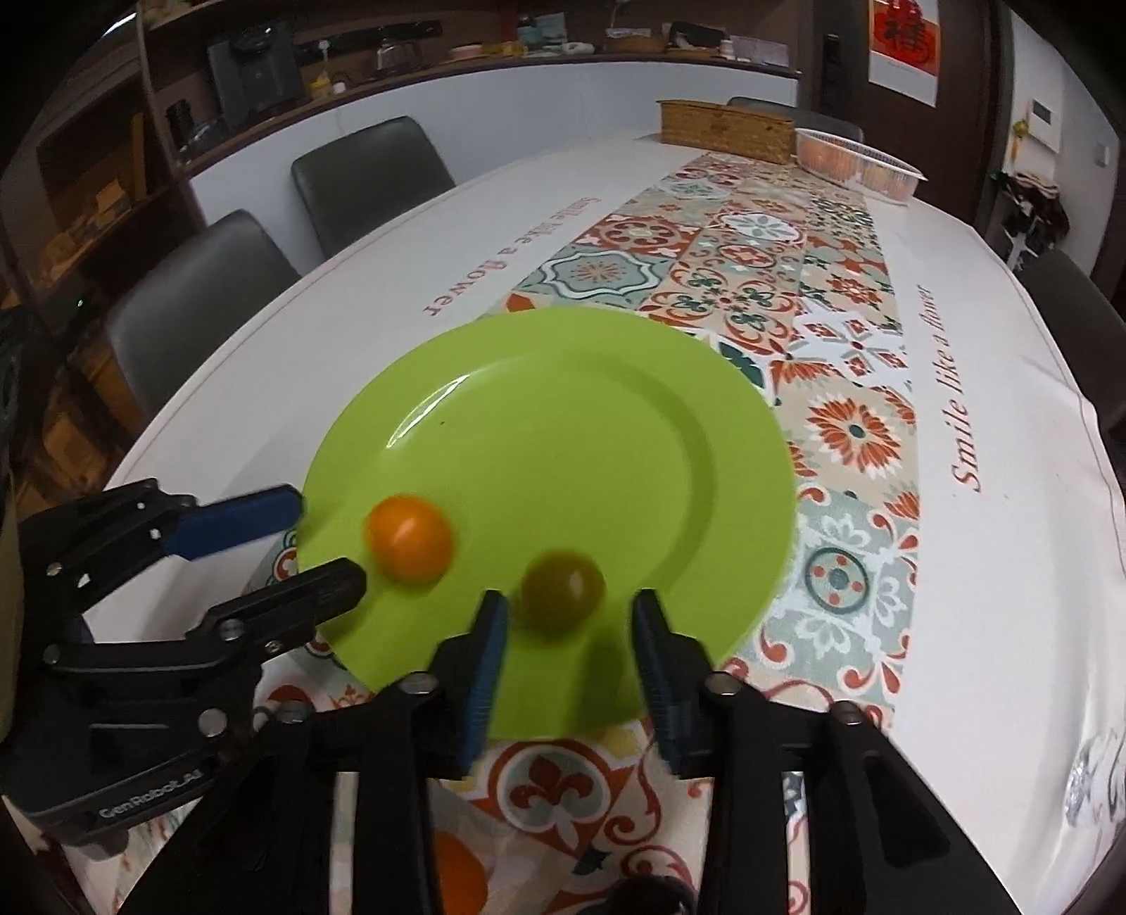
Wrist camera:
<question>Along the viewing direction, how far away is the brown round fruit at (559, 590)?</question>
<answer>0.127 m.</answer>
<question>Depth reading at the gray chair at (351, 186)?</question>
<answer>0.698 m.</answer>
